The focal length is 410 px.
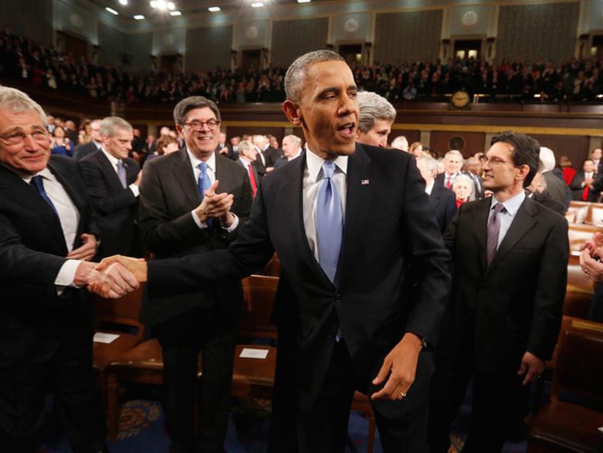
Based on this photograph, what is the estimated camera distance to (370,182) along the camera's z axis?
51.1 inches

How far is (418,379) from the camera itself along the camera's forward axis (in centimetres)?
133

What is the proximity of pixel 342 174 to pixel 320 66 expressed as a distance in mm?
337

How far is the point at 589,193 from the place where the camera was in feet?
28.4

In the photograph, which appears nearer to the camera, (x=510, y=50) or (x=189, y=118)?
(x=189, y=118)

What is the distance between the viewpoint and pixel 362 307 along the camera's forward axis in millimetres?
1284

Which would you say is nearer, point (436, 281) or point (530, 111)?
point (436, 281)

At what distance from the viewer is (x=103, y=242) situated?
3.47 metres

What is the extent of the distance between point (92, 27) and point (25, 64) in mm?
9196

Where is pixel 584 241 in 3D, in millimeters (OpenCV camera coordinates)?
(2958, 154, 4234)

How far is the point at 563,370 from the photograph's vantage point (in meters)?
2.13

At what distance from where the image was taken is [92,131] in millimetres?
5124

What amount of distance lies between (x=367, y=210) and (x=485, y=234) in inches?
43.2

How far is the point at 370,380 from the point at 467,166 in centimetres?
622

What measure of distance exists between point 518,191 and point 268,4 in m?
20.0

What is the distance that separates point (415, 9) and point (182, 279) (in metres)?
18.9

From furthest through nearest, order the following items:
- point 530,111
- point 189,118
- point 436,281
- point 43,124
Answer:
point 530,111 → point 189,118 → point 43,124 → point 436,281

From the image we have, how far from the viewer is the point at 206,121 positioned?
2.05 meters

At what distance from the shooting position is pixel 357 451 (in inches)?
92.8

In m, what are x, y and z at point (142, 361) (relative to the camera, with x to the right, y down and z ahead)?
(-0.93, 0.78, 2.40)

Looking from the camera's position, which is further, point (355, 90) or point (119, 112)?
point (119, 112)

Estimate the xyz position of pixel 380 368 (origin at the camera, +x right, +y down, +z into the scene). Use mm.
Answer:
(255, 456, 1318)

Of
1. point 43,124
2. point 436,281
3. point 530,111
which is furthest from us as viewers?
point 530,111
